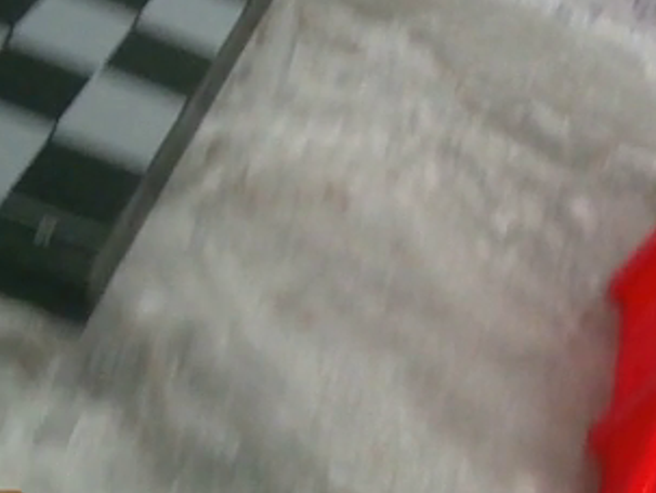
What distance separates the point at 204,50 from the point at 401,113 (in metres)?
0.120

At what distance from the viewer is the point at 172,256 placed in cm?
38.6

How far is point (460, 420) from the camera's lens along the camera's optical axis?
1.215 feet

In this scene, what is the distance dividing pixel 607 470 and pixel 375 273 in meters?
0.138

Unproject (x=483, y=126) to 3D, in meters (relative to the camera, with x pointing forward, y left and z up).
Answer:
(0.483, -0.090, 0.070)

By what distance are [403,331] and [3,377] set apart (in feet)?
0.539

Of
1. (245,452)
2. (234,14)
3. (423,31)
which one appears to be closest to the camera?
(245,452)

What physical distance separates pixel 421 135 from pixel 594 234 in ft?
0.362

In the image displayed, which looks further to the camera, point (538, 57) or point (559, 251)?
point (538, 57)

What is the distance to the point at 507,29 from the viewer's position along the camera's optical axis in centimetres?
54.4

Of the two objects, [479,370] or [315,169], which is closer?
[479,370]

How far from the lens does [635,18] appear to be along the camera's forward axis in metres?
0.576

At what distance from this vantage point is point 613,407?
35.9 centimetres

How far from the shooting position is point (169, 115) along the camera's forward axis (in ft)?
1.247

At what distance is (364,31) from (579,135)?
0.144 m

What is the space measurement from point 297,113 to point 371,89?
0.164 ft

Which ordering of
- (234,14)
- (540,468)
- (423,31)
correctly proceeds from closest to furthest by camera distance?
(540,468), (234,14), (423,31)

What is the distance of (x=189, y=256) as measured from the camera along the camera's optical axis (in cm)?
38.8

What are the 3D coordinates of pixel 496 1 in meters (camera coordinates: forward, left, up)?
(0.559, -0.114, 0.166)

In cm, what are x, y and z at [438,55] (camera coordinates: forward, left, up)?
(51.1, -6.8, 11.7)

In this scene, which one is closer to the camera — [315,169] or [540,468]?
[540,468]

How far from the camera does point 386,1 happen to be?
52.9 centimetres

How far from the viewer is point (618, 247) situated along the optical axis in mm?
453
